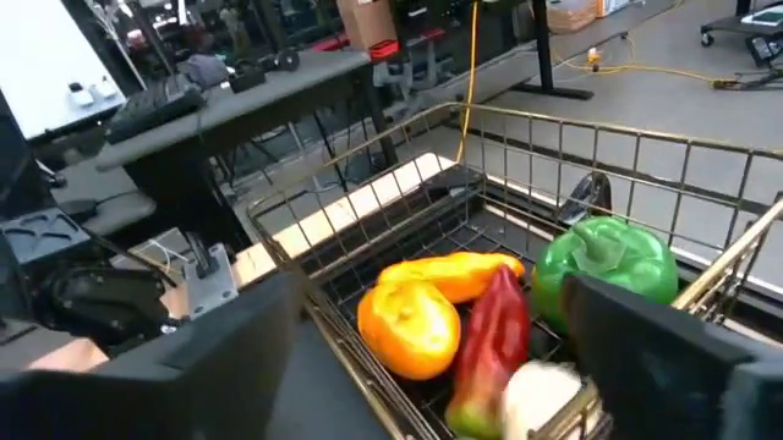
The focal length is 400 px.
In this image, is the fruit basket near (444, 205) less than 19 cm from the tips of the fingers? No.
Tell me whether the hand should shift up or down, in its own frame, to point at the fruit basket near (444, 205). down
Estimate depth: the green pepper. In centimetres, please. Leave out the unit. 22.6
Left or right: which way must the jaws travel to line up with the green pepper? right
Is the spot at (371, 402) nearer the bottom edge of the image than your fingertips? Yes.
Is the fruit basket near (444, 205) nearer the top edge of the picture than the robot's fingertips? Yes.
